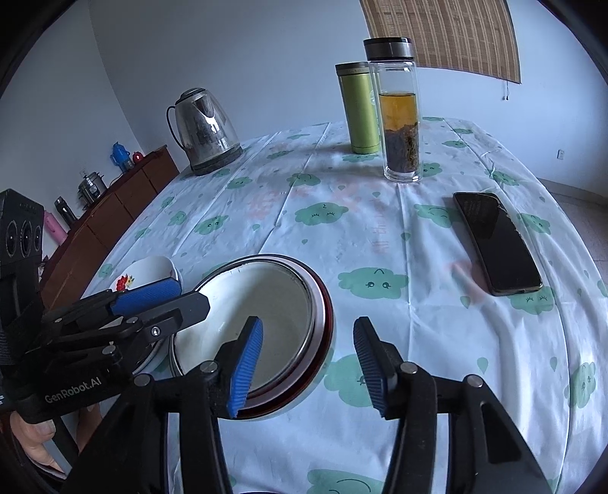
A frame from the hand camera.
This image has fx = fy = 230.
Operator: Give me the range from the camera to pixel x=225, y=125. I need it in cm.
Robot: 53.3 centimetres.
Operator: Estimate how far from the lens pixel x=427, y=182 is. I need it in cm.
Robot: 30.1 centimetres.
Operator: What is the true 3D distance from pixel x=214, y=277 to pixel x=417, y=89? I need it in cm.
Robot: 32.5 centimetres.
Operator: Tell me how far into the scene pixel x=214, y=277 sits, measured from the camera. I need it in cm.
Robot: 17.7 centimetres.
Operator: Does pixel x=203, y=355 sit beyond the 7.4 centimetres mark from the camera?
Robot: Yes.
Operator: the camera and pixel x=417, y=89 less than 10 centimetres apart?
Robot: No.
